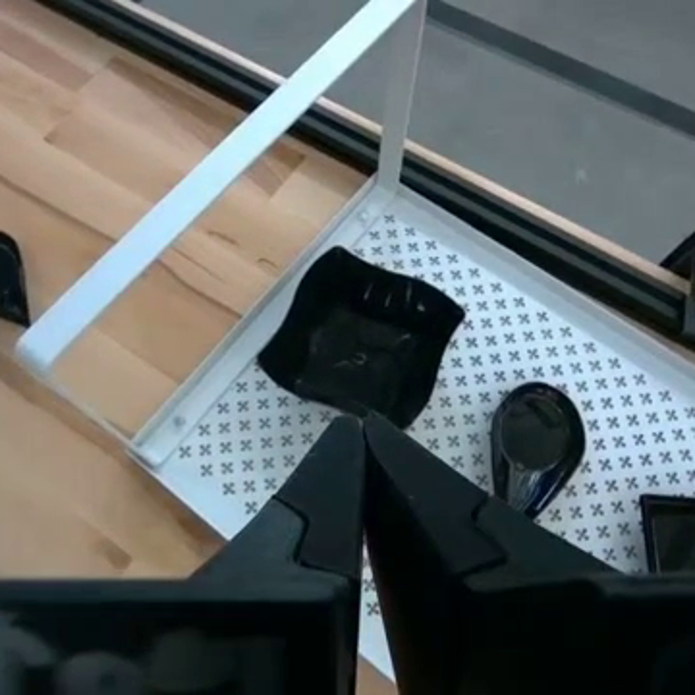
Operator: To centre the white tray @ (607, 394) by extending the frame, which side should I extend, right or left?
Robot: right
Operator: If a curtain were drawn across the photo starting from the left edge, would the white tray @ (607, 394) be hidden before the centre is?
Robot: no
